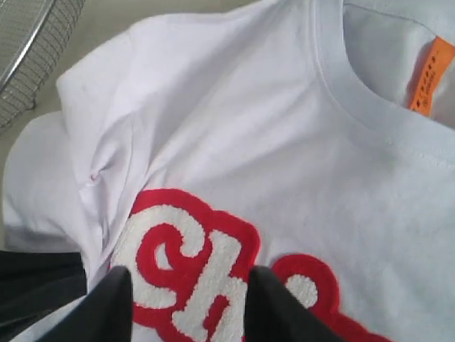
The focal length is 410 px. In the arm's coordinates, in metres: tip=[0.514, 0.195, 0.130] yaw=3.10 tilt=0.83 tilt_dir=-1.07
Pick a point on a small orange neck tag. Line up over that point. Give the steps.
Small orange neck tag: pixel (442, 52)
Where the gripper would land: (297, 310)
Offset right in the image ~ 0.087 m
Offset up in the image ~ 0.132 m
Image right, in the arm's axes = (cos(yaw), sin(yaw)) = (cos(3.10), sin(3.10)) = (-0.999, 0.042)
Image up, in the arm's axes = (-sin(yaw), cos(yaw)) = (-0.042, -0.999)
Move = offset right * image right + offset up * image up = 0.087 * (-0.999, 0.042) + 0.132 * (-0.042, -0.999) = (-0.092, -0.128) m
Goal = tip + move = (0.514, 0.195) + (-0.092, -0.128) = (0.422, 0.067) m
Length of the move = sqrt((-0.092)**2 + (-0.128)**2) = 0.158 m
Lined up before the move (within 0.02 m)? 0.158 >= 0.02, so no
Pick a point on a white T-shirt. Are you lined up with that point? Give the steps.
White T-shirt: pixel (214, 145)
Where the gripper would land: (297, 310)
Offset right in the image ~ -0.044 m
Offset up in the image ~ 0.101 m
Image right, in the arm's axes = (cos(yaw), sin(yaw)) = (cos(3.10), sin(3.10)) = (-0.999, 0.042)
Image up, in the arm's axes = (-sin(yaw), cos(yaw)) = (-0.042, -0.999)
Move = offset right * image right + offset up * image up = -0.044 * (-0.999, 0.042) + 0.101 * (-0.042, -0.999) = (0.040, -0.103) m
Goal = tip + move = (0.514, 0.195) + (0.040, -0.103) = (0.554, 0.092) m
Length of the move = sqrt(0.040**2 + (-0.103)**2) = 0.110 m
Lined up (within 0.02 m)? 0.110 >= 0.02, so no
